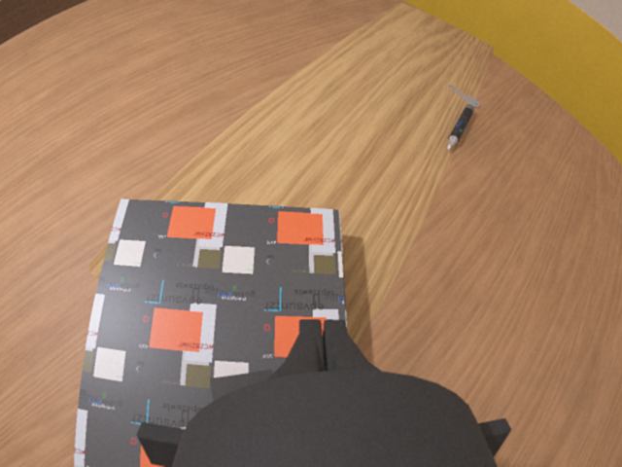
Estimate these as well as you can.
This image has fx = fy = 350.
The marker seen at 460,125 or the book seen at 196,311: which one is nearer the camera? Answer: The book is closest.
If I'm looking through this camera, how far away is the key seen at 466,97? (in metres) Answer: The key seen at 466,97 sits about 0.406 metres away.
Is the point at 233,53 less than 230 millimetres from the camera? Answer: nope
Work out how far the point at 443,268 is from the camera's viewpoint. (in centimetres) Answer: 27.6 centimetres from the camera.
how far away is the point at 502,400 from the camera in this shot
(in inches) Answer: Its depth is about 8.8 inches.
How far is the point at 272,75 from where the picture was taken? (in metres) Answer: Approximately 0.373 metres.
